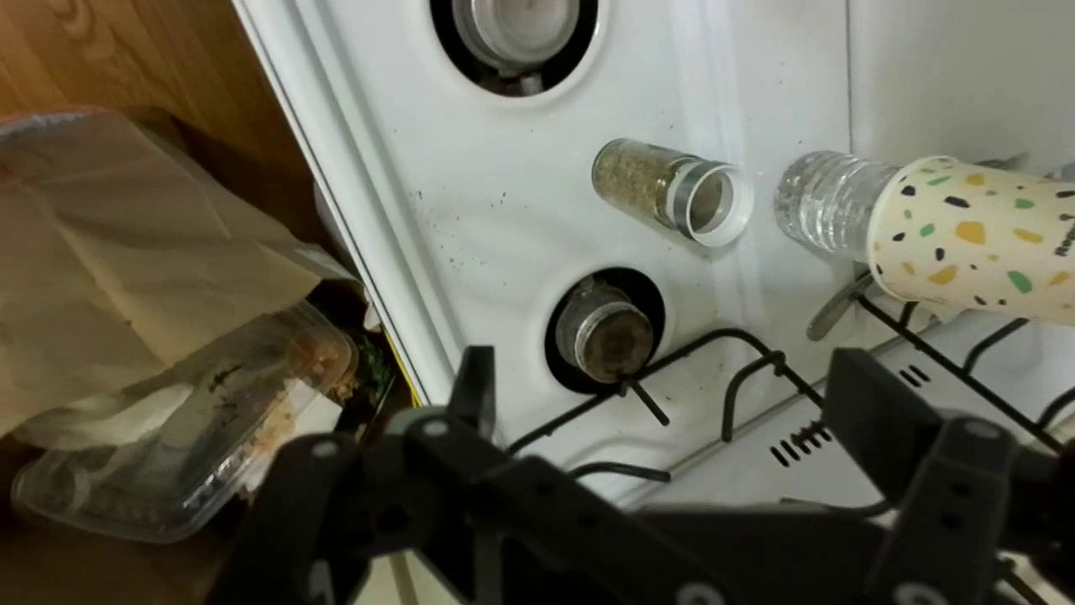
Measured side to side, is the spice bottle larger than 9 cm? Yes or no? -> No.
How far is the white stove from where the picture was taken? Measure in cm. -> Approximately 38.2 cm.
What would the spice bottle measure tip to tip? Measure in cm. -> Approximately 10.4 cm.
